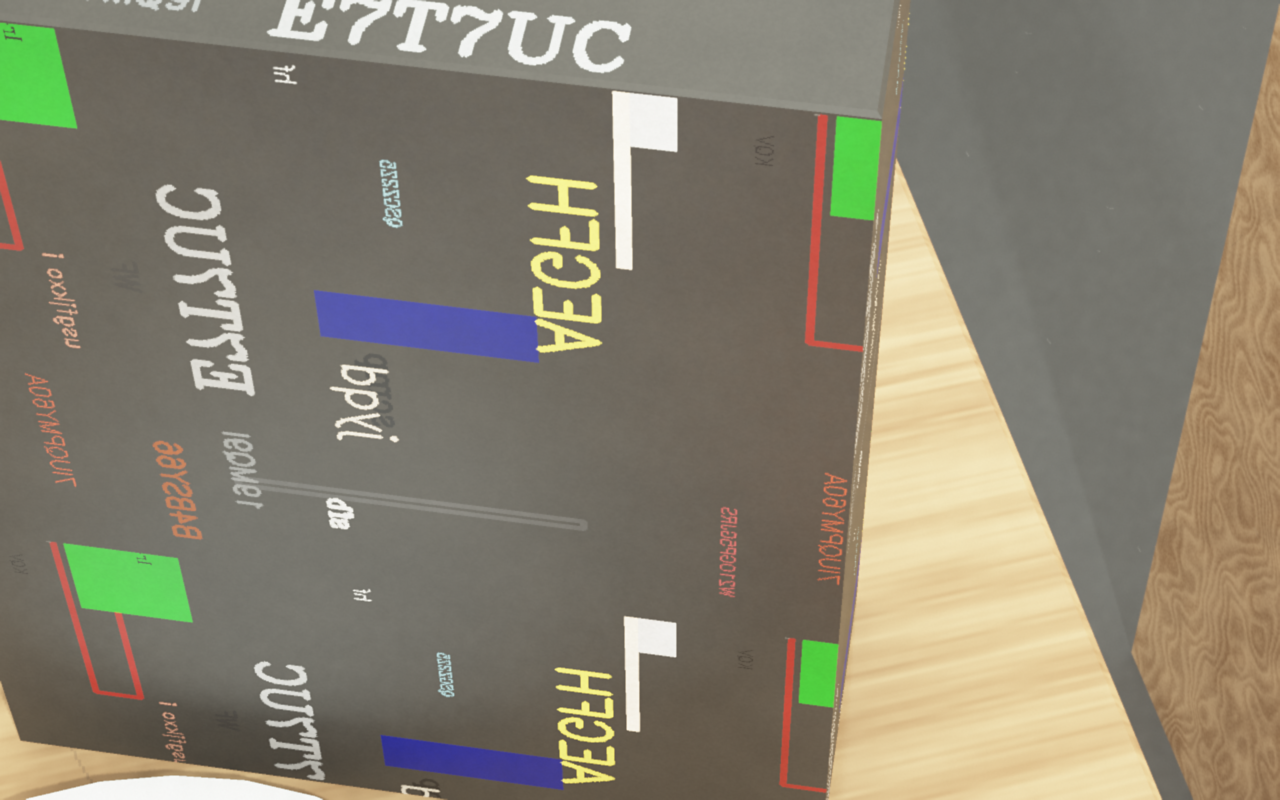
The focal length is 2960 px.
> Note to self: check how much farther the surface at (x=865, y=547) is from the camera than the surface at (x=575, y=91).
0.210 meters farther.
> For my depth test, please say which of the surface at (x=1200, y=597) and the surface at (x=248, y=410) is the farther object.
Looks like the surface at (x=1200, y=597).
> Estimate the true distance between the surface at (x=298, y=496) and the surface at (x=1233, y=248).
Roughly 0.857 meters in a straight line.
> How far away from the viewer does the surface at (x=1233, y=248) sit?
I'd say 1.311 meters.
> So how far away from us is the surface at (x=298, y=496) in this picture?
Around 0.522 meters.
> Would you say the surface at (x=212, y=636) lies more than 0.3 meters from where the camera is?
yes
